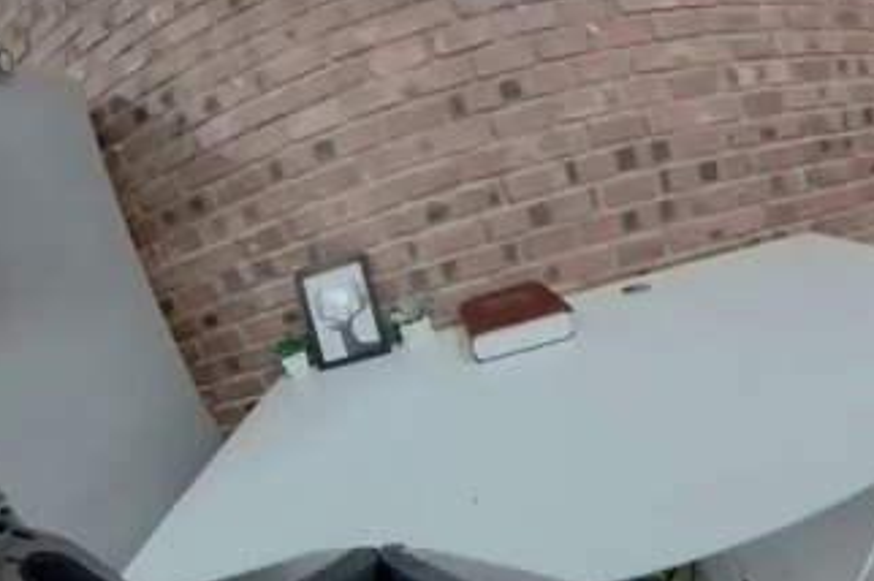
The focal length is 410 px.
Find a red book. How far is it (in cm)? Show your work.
Pixel: (522, 316)
Edges: (467, 332), (569, 304)
Span in the image = sqrt((569 - 467)^2 + (332 - 304)^2) = 106 px
Real span ≈ 16.4 cm
Distance = focal length * real span / span in the image = 410 * 16.4 / 106 = 63.4 cm
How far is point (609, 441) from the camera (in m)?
0.363
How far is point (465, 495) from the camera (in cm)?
36.9
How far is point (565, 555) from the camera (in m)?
0.270
